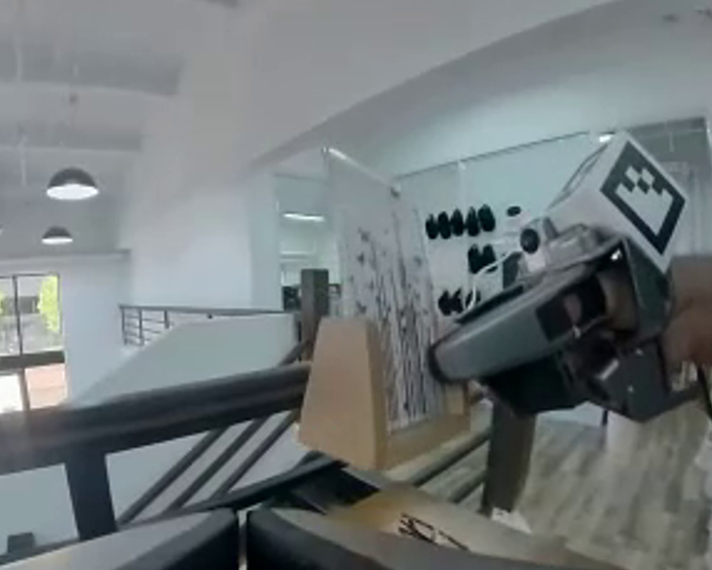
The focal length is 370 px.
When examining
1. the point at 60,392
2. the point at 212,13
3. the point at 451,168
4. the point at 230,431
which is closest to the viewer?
the point at 230,431

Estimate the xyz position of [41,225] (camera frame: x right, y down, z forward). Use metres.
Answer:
(-4.624, -1.064, 4.371)

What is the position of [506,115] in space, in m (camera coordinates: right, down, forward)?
(1.363, -1.470, 3.309)

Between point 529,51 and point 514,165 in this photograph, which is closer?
point 529,51

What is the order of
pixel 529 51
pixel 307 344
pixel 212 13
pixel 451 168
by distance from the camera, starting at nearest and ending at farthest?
pixel 529 51, pixel 307 344, pixel 212 13, pixel 451 168

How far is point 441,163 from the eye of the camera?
3.912m

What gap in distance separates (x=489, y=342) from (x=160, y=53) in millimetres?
4451

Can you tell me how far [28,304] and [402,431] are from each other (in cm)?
657.4

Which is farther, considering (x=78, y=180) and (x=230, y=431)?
(x=78, y=180)

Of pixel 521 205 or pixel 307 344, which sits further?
pixel 521 205

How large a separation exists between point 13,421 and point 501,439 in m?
1.595

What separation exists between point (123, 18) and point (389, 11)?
251.8 cm

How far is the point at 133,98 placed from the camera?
3.766m

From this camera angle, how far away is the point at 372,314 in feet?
0.650

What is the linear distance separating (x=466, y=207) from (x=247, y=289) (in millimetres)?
2260

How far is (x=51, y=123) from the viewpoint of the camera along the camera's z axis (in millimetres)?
3615

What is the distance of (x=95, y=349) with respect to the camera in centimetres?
504.3

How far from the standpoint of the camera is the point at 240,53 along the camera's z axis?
2.844 m

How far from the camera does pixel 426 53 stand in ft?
5.838

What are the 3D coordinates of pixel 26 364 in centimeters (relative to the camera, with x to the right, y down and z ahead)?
(-513.8, 119.6, 435.3)

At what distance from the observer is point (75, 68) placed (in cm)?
296.9

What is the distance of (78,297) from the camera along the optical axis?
4.809 meters

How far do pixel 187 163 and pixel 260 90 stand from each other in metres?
1.434
